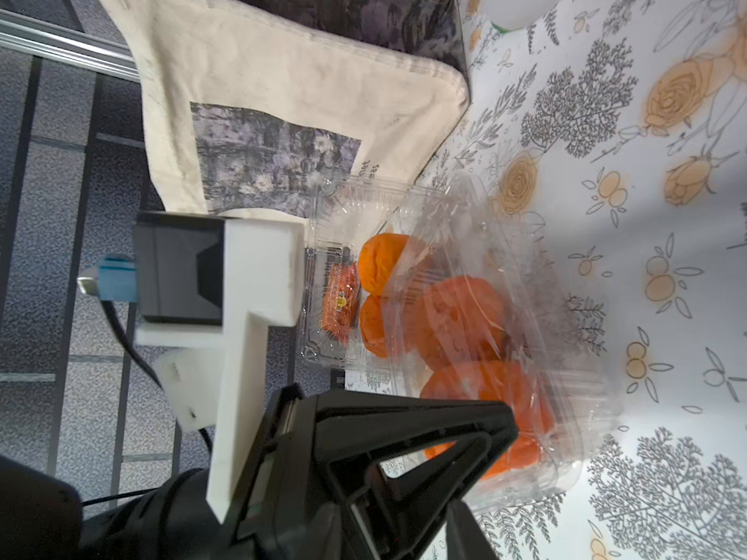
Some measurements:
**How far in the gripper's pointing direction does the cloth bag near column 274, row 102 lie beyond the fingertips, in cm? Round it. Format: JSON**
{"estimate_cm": 33}

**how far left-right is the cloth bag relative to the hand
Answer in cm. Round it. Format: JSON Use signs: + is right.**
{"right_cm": -11}

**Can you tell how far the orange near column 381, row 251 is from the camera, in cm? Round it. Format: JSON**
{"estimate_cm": 33}

